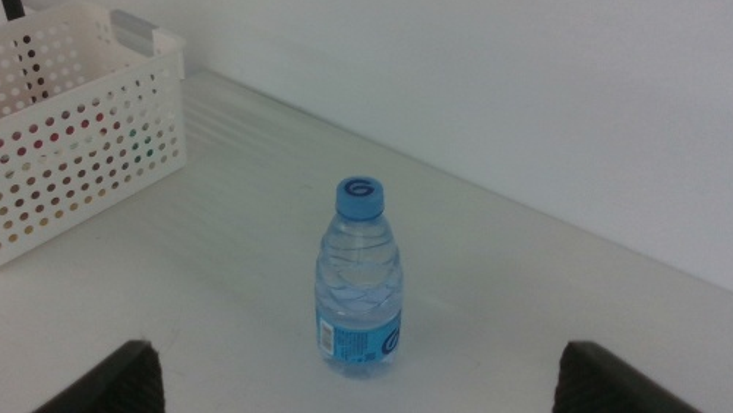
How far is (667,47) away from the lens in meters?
0.531

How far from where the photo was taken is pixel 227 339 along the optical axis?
53.8cm

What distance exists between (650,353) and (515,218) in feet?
0.601

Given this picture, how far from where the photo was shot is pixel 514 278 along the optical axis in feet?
1.983

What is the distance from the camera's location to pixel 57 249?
2.014ft

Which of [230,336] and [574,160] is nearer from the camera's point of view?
[230,336]

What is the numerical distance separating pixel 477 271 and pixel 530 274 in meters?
0.047

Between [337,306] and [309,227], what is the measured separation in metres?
0.194

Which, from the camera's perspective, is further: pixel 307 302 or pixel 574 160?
pixel 574 160

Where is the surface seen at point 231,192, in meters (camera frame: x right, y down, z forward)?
(-0.142, -0.015, 0.691)

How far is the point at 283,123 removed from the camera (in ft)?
2.629

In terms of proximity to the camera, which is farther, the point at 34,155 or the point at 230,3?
the point at 230,3

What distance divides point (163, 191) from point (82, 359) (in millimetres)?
223

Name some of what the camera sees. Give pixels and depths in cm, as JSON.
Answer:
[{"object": "bottle", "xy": [363, 280], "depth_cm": 45.5}, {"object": "white perforated dustbin", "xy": [28, 135], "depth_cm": 53.8}]

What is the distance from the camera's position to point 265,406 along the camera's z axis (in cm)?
49.0

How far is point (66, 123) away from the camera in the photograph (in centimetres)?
56.4

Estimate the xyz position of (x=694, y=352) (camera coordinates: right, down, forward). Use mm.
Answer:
(259, 116, 544)

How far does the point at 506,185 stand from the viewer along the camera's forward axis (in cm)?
69.4
